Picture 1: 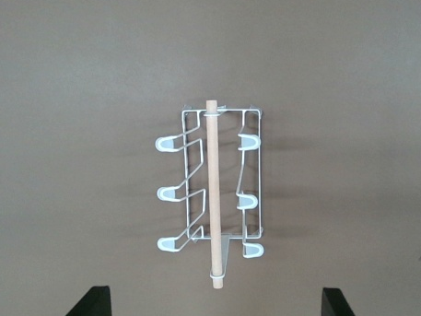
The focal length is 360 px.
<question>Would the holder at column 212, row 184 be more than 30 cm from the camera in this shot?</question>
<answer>yes</answer>
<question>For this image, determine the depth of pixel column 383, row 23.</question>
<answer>56.6 cm</answer>
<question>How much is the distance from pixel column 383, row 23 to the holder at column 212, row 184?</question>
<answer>39.2 cm</answer>
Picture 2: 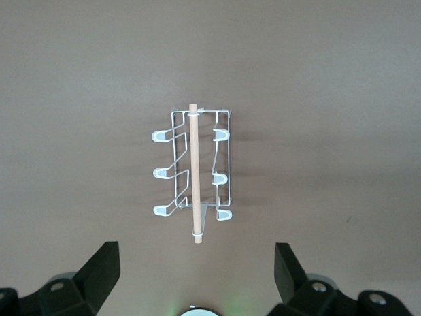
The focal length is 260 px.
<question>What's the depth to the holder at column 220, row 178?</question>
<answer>47.3 cm</answer>
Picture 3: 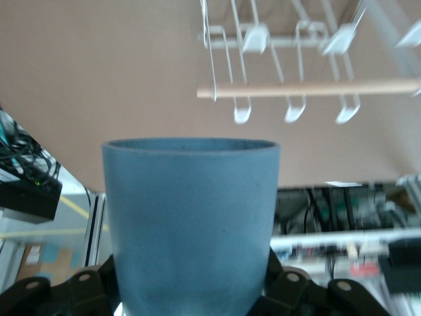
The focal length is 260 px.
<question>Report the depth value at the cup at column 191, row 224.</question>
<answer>9.1 cm</answer>
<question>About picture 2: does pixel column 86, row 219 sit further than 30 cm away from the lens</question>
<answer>yes</answer>
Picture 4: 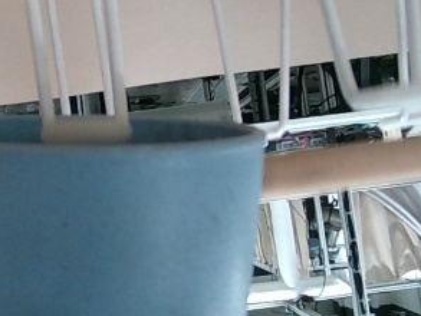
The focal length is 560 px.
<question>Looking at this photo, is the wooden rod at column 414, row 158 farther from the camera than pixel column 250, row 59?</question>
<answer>no</answer>
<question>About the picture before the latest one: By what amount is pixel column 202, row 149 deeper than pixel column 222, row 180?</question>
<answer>6.0 cm</answer>
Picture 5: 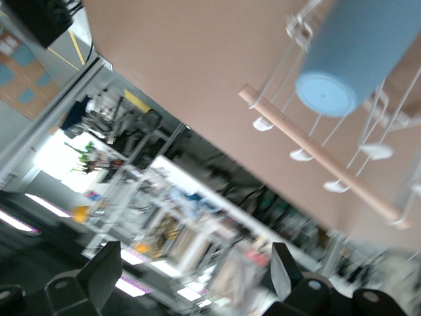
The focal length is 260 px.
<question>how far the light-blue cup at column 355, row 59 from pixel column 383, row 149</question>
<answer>9.0 cm</answer>
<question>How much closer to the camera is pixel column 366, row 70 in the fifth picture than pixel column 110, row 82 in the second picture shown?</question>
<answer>42.1 cm</answer>
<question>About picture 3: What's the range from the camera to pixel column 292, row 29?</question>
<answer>39.0 cm</answer>
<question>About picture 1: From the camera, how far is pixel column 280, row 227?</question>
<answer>63.3 cm</answer>
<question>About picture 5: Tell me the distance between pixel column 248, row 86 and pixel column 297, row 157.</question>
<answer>14.0 cm</answer>
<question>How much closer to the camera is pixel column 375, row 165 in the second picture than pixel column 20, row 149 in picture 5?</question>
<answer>10.7 cm</answer>
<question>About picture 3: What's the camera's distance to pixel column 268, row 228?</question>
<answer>11.2 cm</answer>
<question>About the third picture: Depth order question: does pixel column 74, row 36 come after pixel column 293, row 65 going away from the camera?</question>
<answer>no</answer>
